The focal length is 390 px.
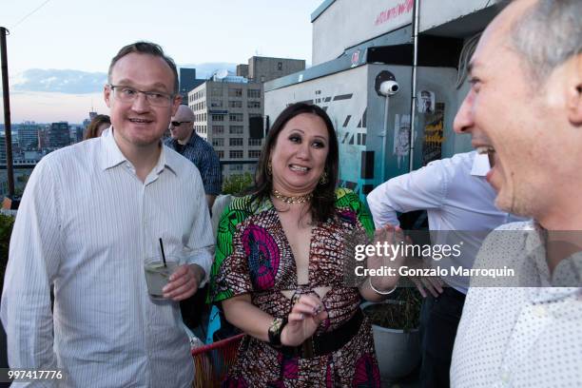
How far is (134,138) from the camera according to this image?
1.67 m

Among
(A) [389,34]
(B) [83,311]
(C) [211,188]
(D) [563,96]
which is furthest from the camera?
(A) [389,34]

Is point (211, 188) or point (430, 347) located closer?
point (430, 347)

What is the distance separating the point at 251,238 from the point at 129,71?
0.88 m

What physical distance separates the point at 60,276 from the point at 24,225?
9.9 inches

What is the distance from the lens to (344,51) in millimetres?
8133

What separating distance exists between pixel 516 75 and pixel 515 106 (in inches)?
2.4

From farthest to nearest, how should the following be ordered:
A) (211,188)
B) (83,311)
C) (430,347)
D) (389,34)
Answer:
(389,34), (211,188), (430,347), (83,311)

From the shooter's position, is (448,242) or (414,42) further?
(414,42)

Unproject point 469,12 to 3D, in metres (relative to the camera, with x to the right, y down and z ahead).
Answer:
(1.92, -1.96, 4.23)

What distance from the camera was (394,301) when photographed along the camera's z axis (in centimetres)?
335

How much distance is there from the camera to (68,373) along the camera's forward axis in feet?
5.03

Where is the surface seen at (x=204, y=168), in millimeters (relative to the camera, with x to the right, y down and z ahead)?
(-1035, -303, 4719)

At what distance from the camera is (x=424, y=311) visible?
7.70ft

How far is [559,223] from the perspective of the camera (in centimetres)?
82

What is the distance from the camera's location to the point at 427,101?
16.1 feet

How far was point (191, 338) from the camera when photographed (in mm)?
2430

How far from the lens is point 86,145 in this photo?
1.68 metres

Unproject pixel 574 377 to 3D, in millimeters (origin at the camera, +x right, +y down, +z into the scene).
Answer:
(531, 343, 734)

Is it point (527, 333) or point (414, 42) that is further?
point (414, 42)

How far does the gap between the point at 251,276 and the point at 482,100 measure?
1.16 meters

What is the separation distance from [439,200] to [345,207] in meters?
0.57

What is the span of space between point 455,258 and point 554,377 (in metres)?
1.52
